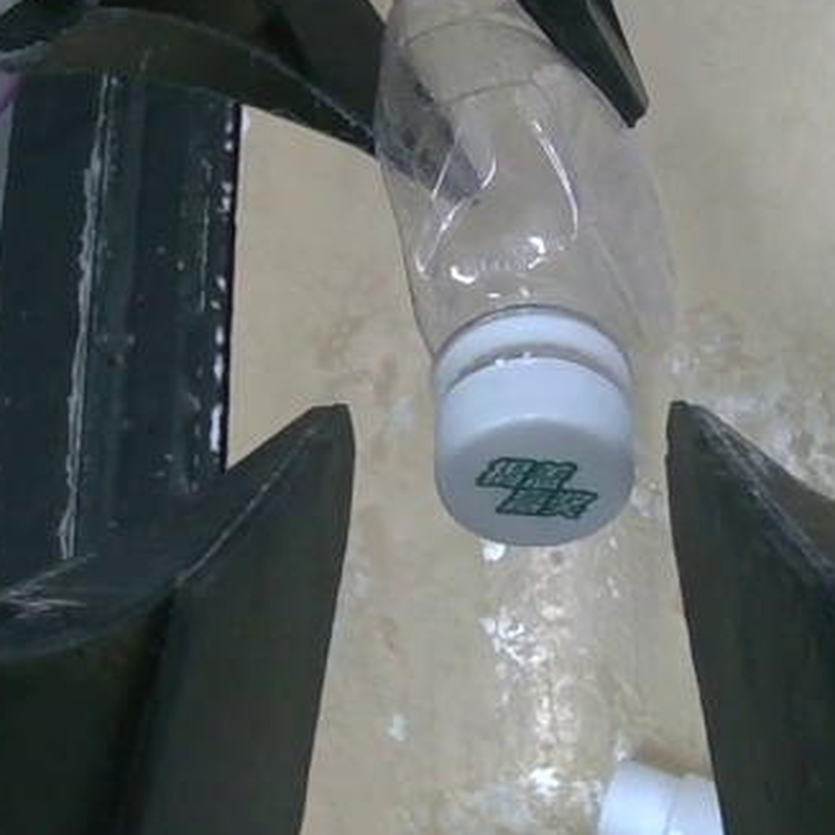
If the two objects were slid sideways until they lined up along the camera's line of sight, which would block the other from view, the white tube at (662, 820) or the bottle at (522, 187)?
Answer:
The bottle
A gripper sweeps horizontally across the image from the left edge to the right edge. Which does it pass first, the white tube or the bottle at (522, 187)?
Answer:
The bottle
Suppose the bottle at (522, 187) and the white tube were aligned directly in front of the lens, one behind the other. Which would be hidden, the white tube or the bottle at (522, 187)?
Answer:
The white tube
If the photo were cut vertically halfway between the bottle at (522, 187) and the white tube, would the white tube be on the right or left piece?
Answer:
Right
